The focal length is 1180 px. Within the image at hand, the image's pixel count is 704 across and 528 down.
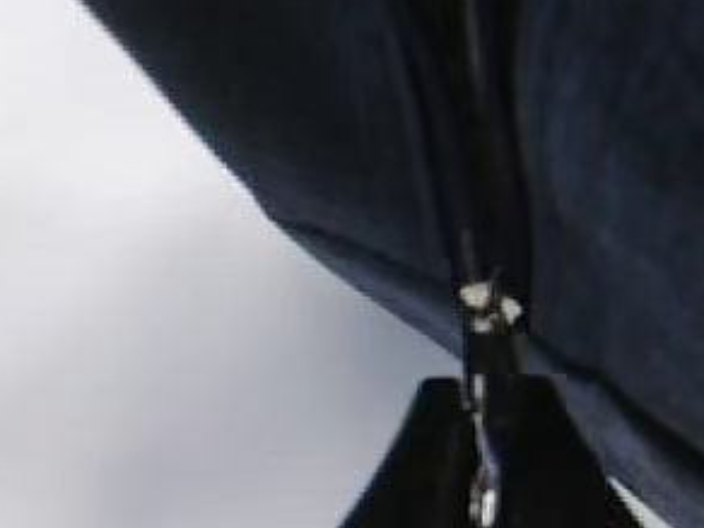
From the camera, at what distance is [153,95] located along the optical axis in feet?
0.862

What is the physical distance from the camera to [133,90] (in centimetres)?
26.4

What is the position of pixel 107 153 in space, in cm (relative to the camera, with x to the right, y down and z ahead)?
(-5.2, -2.4, 26.1)

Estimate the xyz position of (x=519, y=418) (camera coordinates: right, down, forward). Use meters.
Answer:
(0.015, 0.014, 0.106)

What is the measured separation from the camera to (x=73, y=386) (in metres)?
0.246

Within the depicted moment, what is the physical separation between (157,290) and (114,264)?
0.038 feet

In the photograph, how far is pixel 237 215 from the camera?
24.9cm

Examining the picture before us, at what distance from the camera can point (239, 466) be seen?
232 millimetres

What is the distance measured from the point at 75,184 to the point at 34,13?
0.148 feet

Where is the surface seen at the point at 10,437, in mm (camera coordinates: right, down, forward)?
(-66, 34, 245)

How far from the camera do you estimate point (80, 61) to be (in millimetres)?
270

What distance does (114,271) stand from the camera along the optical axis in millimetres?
252

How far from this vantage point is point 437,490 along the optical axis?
0.094 metres

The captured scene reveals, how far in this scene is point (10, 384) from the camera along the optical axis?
24.9 cm
